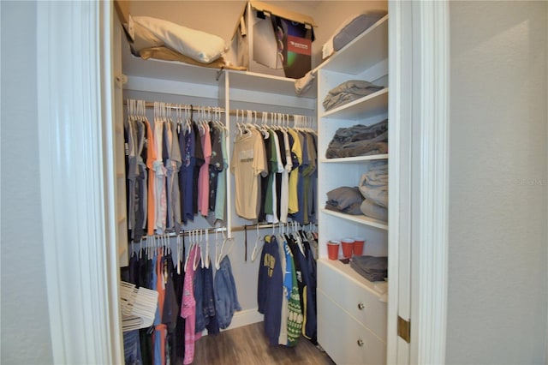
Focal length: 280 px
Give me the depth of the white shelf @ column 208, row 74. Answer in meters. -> 2.150 meters, roughly.
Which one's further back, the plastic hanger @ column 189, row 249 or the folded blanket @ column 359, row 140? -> It would be the plastic hanger.
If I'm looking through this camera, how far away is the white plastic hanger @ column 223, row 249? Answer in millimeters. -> I'd say 2444 millimeters.
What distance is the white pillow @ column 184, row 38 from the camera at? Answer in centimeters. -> About 187.3 centimeters from the camera.
